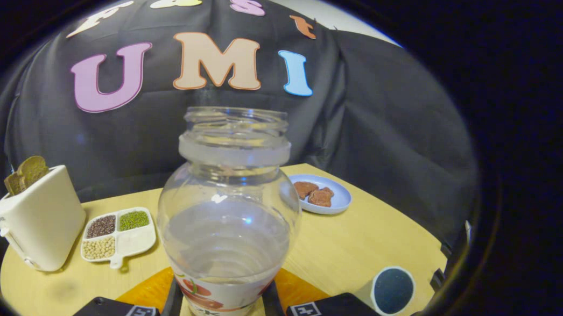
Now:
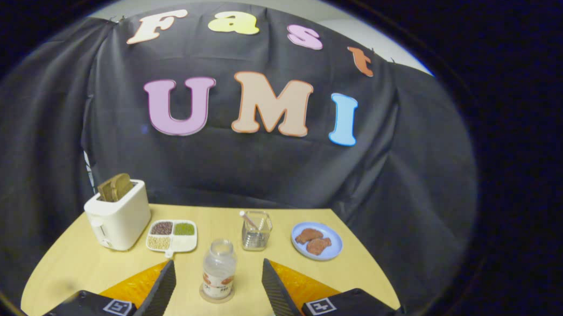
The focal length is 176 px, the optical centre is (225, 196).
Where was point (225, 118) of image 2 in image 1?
[164, 79]
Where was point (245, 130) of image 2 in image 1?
[189, 87]
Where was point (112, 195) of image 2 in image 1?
[20, 186]
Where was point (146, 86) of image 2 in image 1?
[73, 68]
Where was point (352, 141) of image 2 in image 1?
[309, 92]
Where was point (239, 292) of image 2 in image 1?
hidden
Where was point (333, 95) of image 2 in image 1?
[280, 52]
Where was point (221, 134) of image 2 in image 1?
[161, 98]
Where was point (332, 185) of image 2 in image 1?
[300, 138]
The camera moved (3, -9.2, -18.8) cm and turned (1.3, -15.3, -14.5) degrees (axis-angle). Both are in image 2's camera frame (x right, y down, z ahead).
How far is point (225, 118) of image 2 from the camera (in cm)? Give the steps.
In image 1: (164, 79)
Lens distortion: too large to triangulate
Estimated depth ≈ 65.2 cm
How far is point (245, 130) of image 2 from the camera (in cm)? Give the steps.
In image 1: (189, 87)
Lens distortion: too large to triangulate
Estimated depth ≈ 67.7 cm
